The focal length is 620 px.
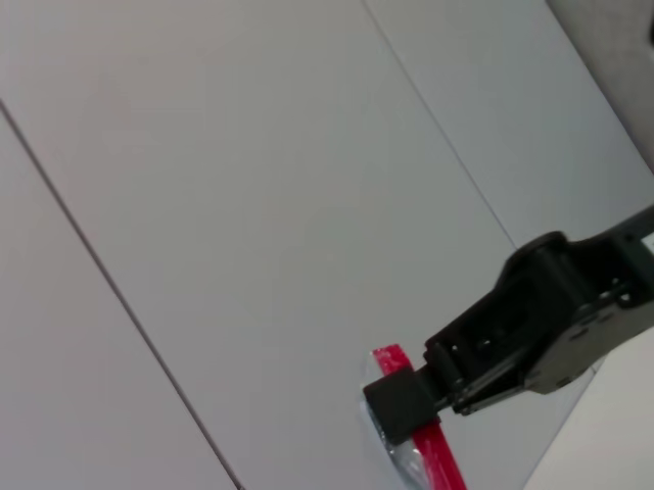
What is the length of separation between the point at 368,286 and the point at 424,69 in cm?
27.8

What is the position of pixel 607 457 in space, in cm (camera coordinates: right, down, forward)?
(24.7, 18.1, 54.0)

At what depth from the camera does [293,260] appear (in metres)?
0.486

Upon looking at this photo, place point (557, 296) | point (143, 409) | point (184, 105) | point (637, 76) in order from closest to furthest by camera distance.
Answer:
point (557, 296)
point (143, 409)
point (184, 105)
point (637, 76)

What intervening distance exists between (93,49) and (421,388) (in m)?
0.372

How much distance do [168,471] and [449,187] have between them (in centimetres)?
39.0

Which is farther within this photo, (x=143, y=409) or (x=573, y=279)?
(x=143, y=409)

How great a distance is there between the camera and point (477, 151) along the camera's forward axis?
0.679 m

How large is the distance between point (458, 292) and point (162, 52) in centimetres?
33.3

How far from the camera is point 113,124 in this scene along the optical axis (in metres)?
0.435

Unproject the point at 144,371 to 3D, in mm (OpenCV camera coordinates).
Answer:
(-109, 77, 389)

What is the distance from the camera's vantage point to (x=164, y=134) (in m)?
0.455

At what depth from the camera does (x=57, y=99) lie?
16.38 inches

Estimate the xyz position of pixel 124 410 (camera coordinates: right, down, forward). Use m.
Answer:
(-0.117, 0.098, 0.374)

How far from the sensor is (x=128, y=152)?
43.3 cm

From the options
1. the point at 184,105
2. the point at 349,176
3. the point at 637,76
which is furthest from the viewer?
the point at 637,76

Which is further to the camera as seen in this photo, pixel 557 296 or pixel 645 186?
pixel 645 186

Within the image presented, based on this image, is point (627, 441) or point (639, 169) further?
point (639, 169)

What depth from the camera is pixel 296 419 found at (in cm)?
44.1

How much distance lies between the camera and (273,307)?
18.15 inches

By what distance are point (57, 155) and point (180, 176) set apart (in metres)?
0.083

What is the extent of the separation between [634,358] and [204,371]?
1.542ft

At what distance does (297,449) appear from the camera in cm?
43.4
